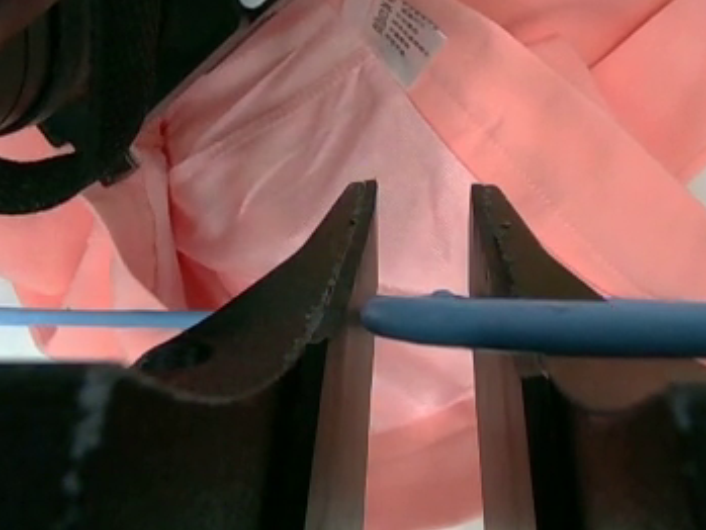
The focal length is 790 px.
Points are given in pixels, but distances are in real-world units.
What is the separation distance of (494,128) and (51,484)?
0.246 m

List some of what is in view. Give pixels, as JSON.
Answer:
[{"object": "light-blue wire hanger", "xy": [680, 324]}, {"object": "skirt", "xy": [579, 102]}]

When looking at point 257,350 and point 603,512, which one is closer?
point 603,512

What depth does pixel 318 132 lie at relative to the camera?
0.275m

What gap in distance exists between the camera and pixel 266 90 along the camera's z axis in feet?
0.902

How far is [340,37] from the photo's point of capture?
10.63 inches

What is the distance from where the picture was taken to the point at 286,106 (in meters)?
0.275

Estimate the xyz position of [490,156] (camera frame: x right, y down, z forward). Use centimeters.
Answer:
(4.7, -3.9, 26.9)

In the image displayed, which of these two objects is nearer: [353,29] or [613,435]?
[613,435]

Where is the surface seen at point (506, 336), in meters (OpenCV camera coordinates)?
(0.017, 0.007, 0.089)

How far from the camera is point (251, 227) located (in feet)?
0.930

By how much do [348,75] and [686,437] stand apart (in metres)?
0.247

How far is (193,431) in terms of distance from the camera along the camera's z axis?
0.157ft

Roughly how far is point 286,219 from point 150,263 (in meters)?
0.049

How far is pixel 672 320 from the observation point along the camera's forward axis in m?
0.083

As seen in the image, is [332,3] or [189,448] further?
[332,3]

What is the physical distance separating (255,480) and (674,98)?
29.8 cm

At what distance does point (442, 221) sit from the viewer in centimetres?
27.7
